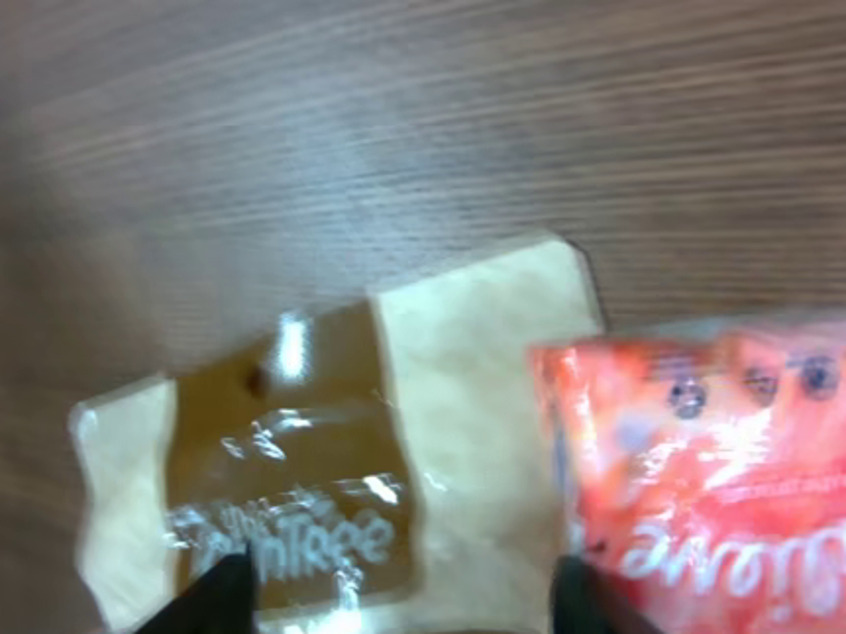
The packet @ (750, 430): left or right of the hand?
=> Right
